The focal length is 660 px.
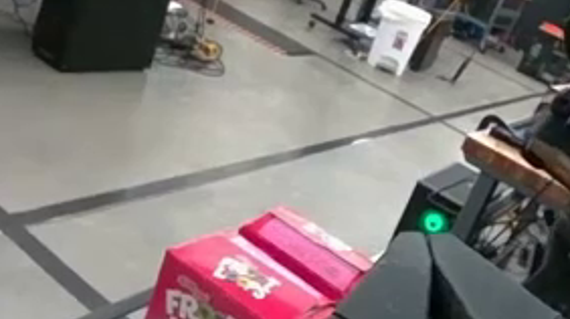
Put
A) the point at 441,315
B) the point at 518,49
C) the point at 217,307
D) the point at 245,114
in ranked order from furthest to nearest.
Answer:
1. the point at 518,49
2. the point at 245,114
3. the point at 217,307
4. the point at 441,315

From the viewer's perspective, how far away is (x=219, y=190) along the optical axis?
9.370 ft

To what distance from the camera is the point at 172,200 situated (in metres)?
2.669

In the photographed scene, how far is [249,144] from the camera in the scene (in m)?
3.400

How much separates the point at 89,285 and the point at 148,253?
279mm

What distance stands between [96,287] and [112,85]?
164.3 centimetres

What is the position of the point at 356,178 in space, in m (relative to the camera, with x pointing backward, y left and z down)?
(-3.472, -0.389, 0.102)

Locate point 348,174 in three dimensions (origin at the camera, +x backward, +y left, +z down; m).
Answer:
(-3.470, -0.345, 0.080)

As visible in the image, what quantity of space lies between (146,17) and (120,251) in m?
1.776

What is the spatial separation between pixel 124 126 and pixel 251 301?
9.623 ft

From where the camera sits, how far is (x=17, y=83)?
3149mm

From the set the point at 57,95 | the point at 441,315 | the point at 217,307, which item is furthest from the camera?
the point at 57,95

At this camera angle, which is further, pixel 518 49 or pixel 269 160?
pixel 518 49

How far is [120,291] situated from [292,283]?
1.880 m

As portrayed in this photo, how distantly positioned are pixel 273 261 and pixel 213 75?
3.885 meters

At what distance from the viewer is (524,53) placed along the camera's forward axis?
18.153 feet

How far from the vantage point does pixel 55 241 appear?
2.210 metres

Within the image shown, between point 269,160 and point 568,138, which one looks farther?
point 269,160

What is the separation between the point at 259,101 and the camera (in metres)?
4.005

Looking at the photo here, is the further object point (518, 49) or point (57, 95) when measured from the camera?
point (518, 49)

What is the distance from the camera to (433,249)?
96 mm

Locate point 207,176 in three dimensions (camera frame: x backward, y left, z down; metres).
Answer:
(-2.946, 0.330, 0.075)

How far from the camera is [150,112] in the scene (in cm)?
335.6
